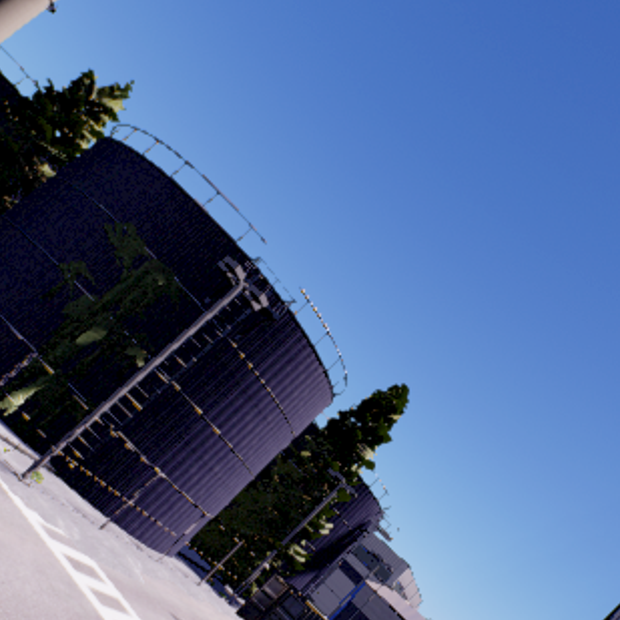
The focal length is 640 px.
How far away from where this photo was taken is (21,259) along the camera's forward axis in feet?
95.3

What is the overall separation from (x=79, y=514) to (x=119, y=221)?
12665mm

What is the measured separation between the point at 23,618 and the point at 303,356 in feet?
66.8

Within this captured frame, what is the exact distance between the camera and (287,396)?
31682mm

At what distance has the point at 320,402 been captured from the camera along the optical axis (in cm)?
3442

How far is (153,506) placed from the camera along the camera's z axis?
28737 mm

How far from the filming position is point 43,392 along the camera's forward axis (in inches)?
1043

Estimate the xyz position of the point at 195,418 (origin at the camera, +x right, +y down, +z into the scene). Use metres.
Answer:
(-5.10, 5.06, 28.80)

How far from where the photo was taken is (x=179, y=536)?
3139 centimetres

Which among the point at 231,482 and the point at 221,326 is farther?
the point at 231,482

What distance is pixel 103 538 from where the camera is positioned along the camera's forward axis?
2334 centimetres

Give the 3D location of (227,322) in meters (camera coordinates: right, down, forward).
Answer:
(-3.58, 0.79, 29.07)

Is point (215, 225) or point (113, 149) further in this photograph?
point (113, 149)

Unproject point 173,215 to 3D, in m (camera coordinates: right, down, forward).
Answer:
(-5.83, -3.75, 29.50)

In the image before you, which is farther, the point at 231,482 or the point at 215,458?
the point at 231,482

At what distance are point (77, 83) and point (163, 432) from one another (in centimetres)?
2172

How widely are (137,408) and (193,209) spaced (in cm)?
899

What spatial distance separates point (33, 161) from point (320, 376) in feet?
63.2

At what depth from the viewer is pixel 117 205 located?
29855 millimetres

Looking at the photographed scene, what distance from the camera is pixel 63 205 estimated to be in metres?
30.5

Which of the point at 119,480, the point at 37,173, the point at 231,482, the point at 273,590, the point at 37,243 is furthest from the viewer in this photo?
the point at 37,173

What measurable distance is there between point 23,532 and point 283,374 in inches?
622

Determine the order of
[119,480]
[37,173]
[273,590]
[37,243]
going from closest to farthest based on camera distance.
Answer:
1. [273,590]
2. [119,480]
3. [37,243]
4. [37,173]
